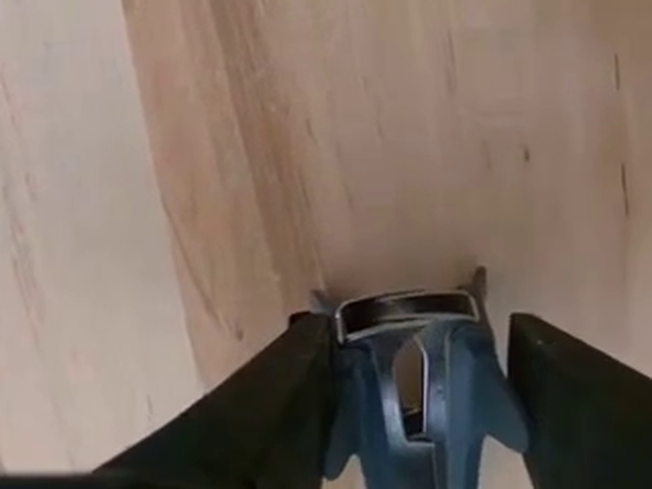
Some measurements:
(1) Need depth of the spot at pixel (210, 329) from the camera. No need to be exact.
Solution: About 13 cm.
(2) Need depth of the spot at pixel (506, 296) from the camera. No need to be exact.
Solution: About 12 cm.
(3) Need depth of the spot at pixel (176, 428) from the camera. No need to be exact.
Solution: About 7 cm.
